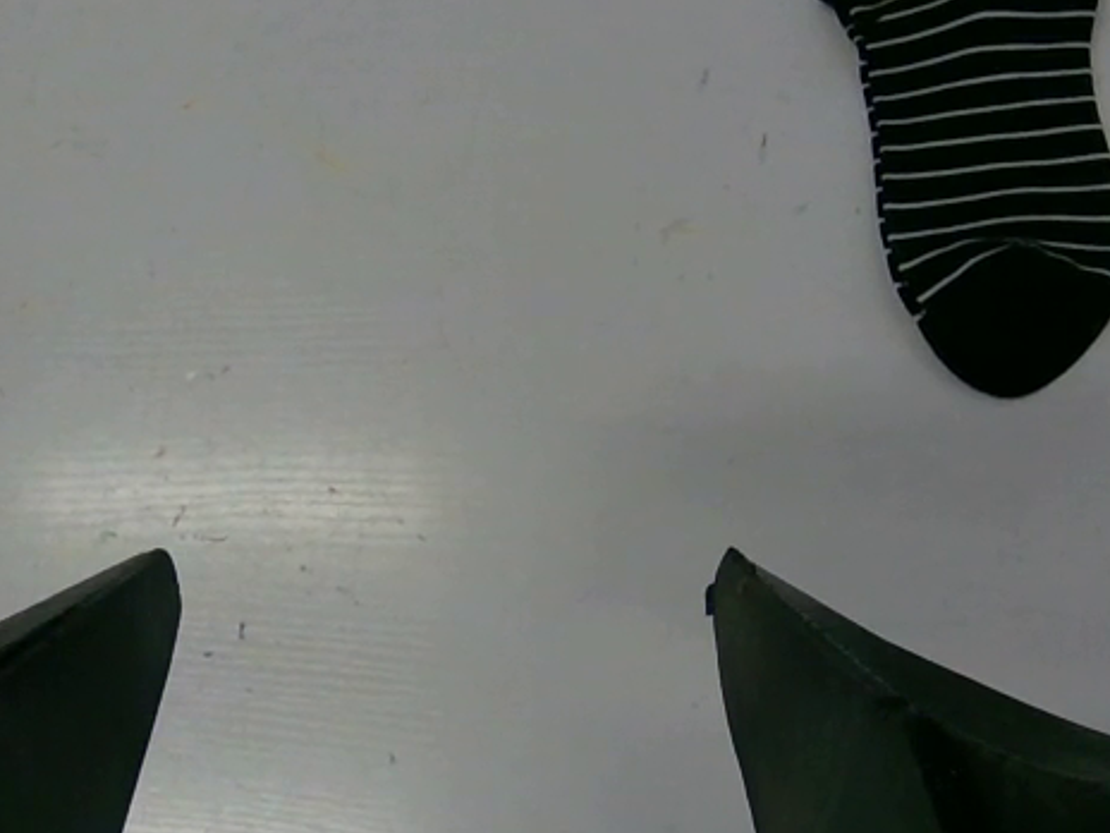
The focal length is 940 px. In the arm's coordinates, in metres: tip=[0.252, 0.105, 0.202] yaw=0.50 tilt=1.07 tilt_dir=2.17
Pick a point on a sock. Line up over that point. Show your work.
Sock: at (967, 13)
Where the gripper would land: (560, 615)
Gap right in the image ≈ 0.156 m
Gap up in the image ≈ 0.223 m
Image right, in the arm's axes = (cos(yaw), sin(yaw)) = (cos(0.50), sin(0.50)) = (0.878, 0.479)
Image up, in the arm's axes = (-sin(yaw), cos(yaw)) = (-0.479, 0.878)
Move = gap right × image right + gap up × image up = 0.156 × (0.878, 0.479) + 0.223 × (-0.479, 0.878) = (0.030, 0.271) m
Goal = tip + move = (0.252, 0.105) + (0.030, 0.271) = (0.282, 0.376) m
Distance to move = √(0.030² + 0.271²) = 0.273 m
Already lined up (within 0.02 m)? 0.273 ≥ 0.02, so no
